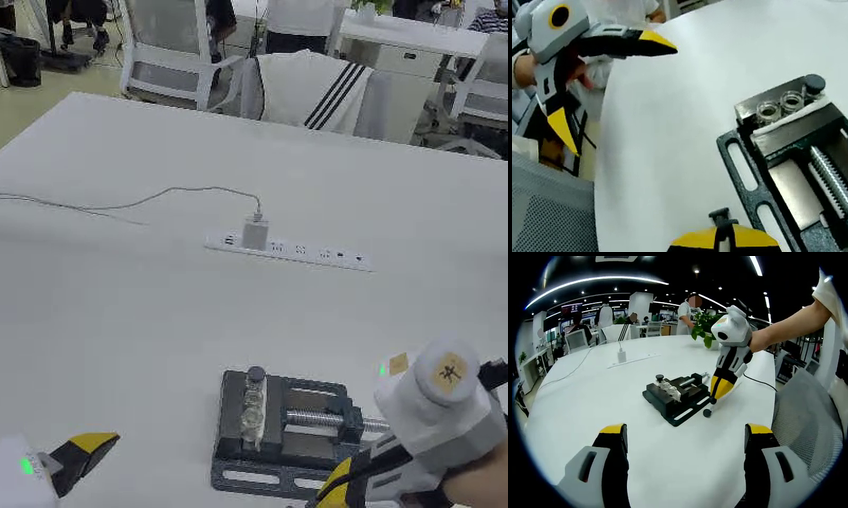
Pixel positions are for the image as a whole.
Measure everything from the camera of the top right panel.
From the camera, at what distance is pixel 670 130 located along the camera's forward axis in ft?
0.81

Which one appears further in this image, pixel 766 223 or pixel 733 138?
pixel 733 138

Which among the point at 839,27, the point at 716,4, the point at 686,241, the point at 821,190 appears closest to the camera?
the point at 686,241

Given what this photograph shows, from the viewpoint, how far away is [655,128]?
10.29 inches

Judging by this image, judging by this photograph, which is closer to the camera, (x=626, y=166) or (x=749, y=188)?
(x=749, y=188)

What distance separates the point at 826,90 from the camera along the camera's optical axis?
18.1 centimetres

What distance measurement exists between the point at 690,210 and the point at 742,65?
0.21 metres

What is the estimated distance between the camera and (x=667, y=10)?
1.79m

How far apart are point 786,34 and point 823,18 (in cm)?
13.0

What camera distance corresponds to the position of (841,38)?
0.22 metres

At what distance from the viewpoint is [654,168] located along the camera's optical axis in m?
0.22

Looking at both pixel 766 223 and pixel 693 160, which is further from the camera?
pixel 693 160

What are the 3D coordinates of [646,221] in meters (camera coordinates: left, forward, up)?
(0.039, 0.184, -0.099)

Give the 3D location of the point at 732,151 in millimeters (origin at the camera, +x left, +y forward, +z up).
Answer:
(-53, 188, -26)

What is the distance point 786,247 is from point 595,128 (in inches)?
77.92

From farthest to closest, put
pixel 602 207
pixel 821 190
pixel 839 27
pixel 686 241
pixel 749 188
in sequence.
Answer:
pixel 839 27 > pixel 602 207 > pixel 749 188 > pixel 821 190 > pixel 686 241

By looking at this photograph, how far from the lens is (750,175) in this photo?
0.542ft

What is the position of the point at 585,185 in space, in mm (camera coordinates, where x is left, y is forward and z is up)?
(145, 252, -83)

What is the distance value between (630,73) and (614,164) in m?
0.23

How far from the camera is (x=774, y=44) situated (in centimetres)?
27.5

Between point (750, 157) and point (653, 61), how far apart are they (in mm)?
312

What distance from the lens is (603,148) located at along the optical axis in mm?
290

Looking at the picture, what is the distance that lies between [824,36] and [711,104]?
9.68 inches
